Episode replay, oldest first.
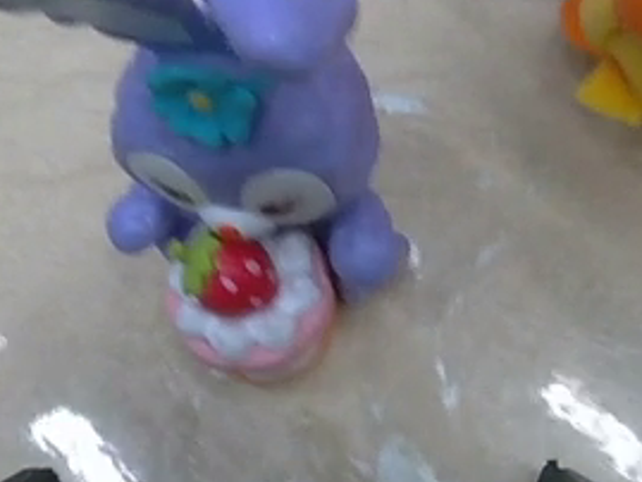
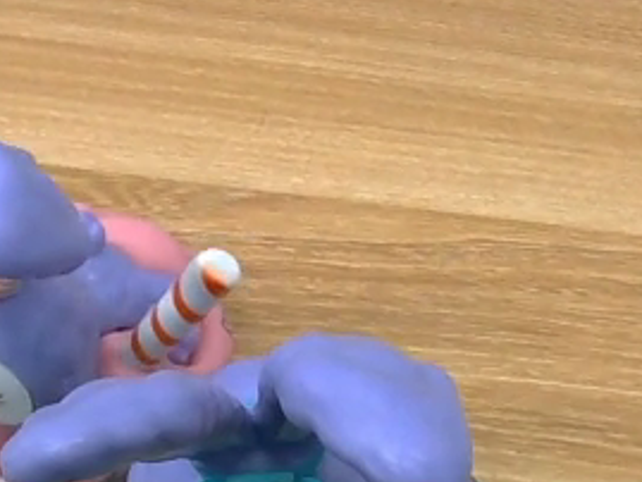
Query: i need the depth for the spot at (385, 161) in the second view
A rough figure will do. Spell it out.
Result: eight inches
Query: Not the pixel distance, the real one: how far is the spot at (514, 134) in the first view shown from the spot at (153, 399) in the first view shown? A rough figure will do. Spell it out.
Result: three inches
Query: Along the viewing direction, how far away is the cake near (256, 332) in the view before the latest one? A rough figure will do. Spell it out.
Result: six inches
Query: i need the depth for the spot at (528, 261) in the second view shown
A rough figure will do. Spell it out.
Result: eight inches
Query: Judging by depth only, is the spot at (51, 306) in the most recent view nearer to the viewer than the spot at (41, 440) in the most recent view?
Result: no
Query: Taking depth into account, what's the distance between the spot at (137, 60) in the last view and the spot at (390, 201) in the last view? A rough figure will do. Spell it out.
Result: three inches
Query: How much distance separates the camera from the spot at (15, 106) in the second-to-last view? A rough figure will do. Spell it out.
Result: seven inches
